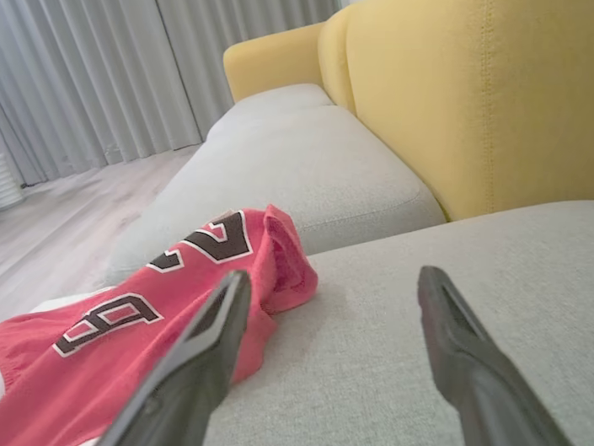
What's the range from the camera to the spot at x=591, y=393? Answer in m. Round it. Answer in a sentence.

Along the camera's viewing axis, the spot at x=591, y=393 is 0.2 metres out.

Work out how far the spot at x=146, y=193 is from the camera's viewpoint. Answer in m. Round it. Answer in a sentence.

The z-distance from the camera to the spot at x=146, y=193 is 2.6 metres.

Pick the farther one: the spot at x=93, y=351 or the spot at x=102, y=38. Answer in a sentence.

Checking the spot at x=93, y=351 against the spot at x=102, y=38, the farther from the camera turns out to be the spot at x=102, y=38.

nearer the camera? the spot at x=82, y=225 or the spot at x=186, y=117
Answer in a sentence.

In the depth comparison of the spot at x=82, y=225 and the spot at x=186, y=117, the closer one is the spot at x=82, y=225.

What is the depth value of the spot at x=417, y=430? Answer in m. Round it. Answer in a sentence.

The estimated depth of the spot at x=417, y=430 from the camera is 0.2 metres.

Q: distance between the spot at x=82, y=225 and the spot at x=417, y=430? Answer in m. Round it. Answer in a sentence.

The estimated distance from the spot at x=417, y=430 to the spot at x=82, y=225 is 2.3 metres.

